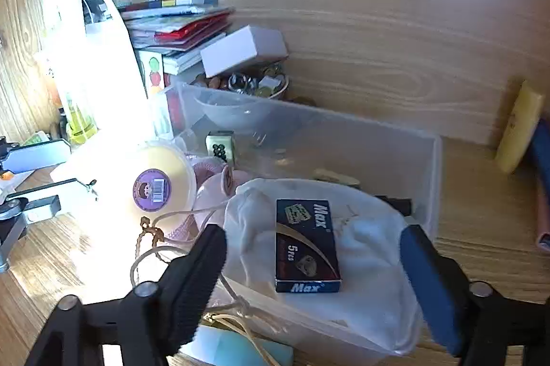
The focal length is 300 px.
Toward which side of the image, left or right, must the white drawstring pouch move to be horizontally centred? Answer: left
To place the white drawstring pouch at the pale blue block at (240, 354), which direction across the image would it travel, left or right? Answer: left
Does the small blue Max box at (307, 245) stay within the width that fits between gripper fingers opened to 4 centimetres? Answer: Yep
